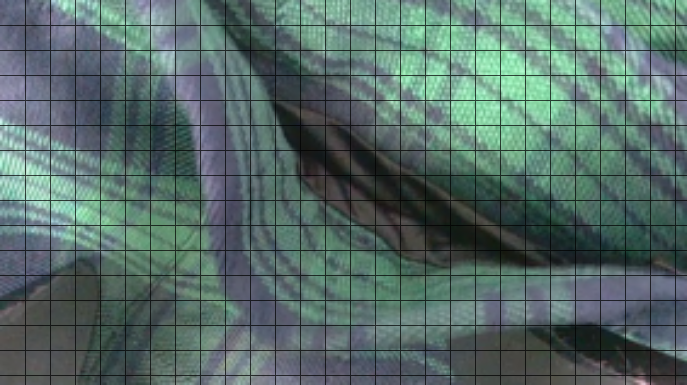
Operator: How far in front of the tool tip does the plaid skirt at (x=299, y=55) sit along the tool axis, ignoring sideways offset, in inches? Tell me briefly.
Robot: Still 0.7 inches.
